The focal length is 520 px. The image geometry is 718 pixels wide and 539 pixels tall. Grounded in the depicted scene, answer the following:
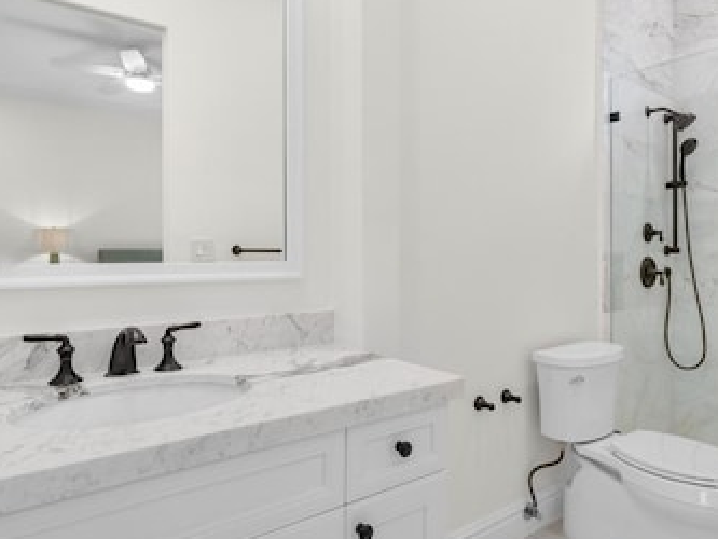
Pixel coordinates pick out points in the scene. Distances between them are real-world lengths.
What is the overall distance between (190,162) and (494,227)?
109 centimetres

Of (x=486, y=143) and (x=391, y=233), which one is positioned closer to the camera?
(x=391, y=233)

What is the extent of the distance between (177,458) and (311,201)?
949mm

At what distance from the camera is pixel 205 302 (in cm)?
145

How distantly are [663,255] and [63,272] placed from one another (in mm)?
2538

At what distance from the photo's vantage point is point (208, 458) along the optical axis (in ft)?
2.72

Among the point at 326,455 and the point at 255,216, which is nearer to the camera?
the point at 326,455

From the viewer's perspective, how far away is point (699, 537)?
1.63 meters

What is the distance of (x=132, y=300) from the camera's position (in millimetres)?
1362

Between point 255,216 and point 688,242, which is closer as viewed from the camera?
point 255,216

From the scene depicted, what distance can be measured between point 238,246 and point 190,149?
28cm

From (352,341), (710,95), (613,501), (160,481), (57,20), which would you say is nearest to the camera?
(160,481)

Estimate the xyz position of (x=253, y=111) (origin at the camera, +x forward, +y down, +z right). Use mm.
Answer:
(1526, -451, -292)

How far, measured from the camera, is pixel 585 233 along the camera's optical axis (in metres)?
2.27

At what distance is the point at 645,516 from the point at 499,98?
161cm

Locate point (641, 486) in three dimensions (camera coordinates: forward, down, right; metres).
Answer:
(1.73, 0.75, 0.98)

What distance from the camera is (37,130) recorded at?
1.26m

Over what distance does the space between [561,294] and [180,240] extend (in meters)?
1.55

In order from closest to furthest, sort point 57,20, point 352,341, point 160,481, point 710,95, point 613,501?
point 160,481
point 57,20
point 352,341
point 613,501
point 710,95

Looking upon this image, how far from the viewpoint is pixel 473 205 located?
1887 mm

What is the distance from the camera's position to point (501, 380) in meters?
1.97

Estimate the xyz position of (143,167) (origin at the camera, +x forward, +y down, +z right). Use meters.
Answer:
(1.38, -0.26, -0.53)

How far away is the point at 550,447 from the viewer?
2.14m
